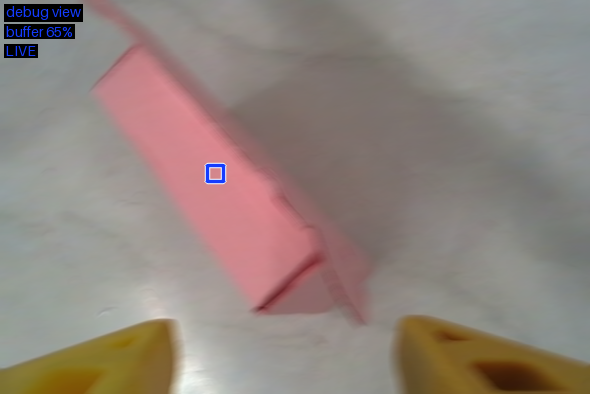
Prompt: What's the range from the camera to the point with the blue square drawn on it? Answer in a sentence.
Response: Its depth is about 0.178 metres.

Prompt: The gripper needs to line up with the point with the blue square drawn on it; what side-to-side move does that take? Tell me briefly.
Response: 0.029 metres left, approximately.

